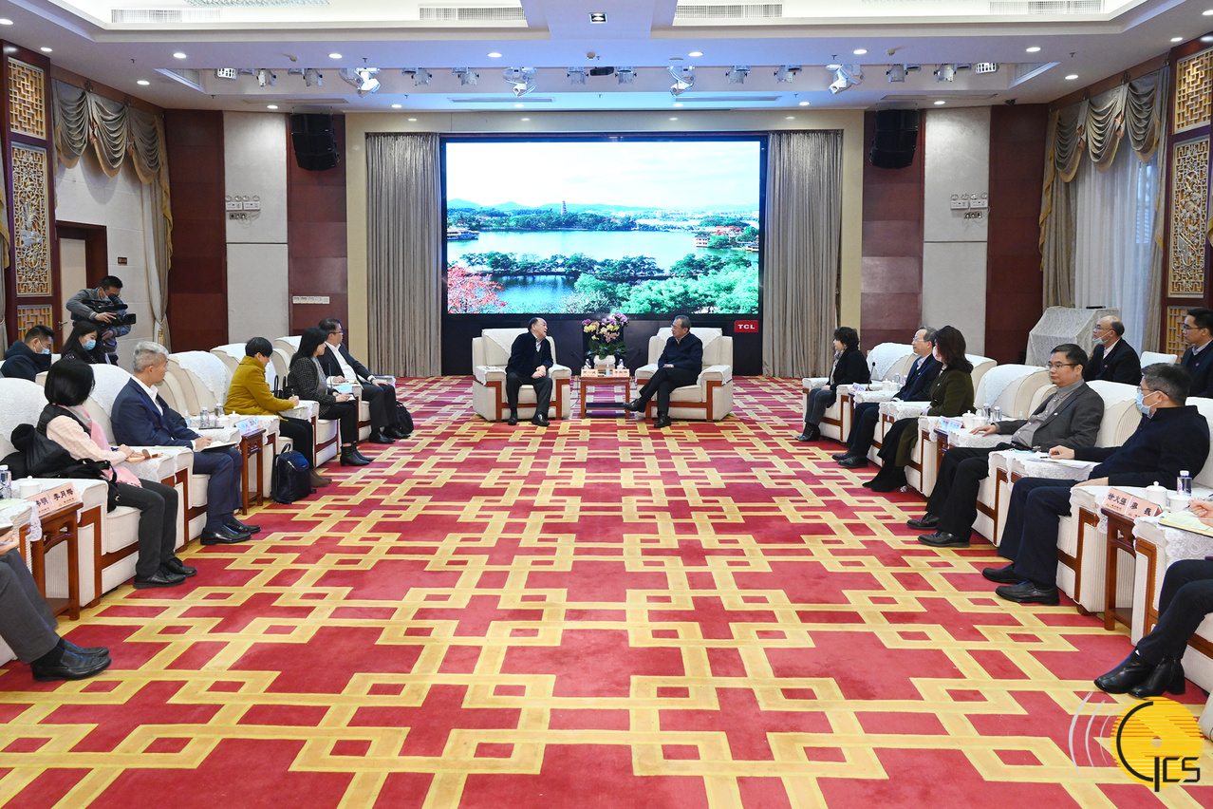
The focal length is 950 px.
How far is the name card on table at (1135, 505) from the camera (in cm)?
386.5
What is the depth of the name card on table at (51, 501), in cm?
393.0
